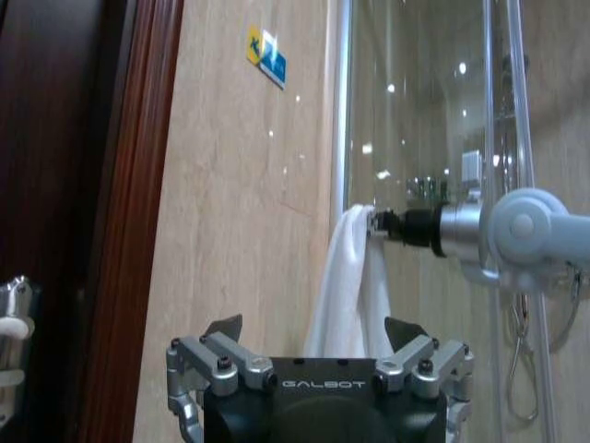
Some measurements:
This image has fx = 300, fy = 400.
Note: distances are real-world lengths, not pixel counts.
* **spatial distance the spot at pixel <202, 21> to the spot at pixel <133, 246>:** 13.2 inches
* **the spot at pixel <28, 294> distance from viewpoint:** 15.9 inches
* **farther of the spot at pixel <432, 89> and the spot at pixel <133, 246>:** the spot at pixel <432, 89>
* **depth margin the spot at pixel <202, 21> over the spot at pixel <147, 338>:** 4.2 inches
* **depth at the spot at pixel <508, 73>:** 27.4 inches
